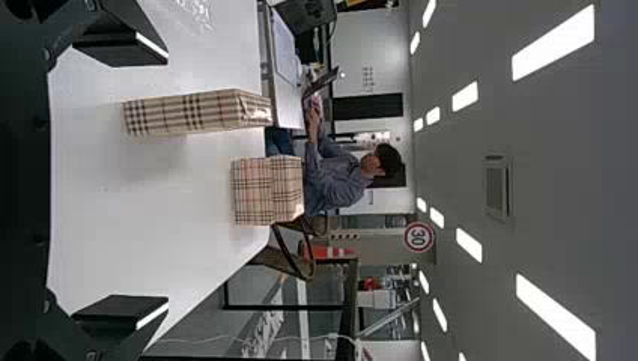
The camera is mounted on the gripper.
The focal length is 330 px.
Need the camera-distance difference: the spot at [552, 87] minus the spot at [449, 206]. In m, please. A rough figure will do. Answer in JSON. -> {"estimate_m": -3.0}
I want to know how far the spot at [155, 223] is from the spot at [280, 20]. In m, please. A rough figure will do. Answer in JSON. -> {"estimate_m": 1.2}
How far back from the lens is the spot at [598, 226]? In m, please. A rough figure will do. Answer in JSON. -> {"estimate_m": 2.4}
